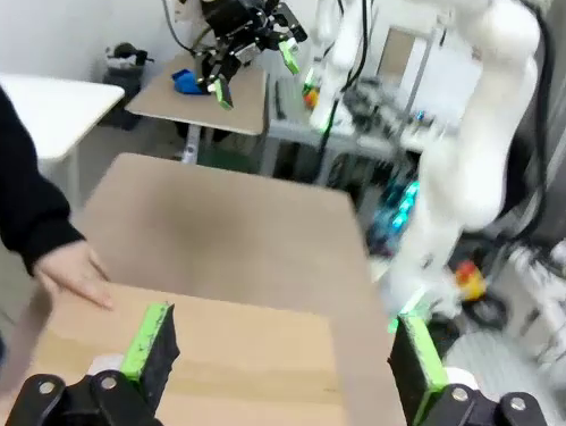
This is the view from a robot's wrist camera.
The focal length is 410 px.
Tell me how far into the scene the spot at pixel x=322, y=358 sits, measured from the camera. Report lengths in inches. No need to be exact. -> 19 in
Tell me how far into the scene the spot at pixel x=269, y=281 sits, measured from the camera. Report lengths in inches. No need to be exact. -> 28 in
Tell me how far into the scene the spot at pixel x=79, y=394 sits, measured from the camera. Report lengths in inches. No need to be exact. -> 4 in
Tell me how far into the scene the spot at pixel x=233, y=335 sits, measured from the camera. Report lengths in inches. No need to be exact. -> 19 in
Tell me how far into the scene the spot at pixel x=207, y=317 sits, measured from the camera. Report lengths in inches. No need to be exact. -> 19 in
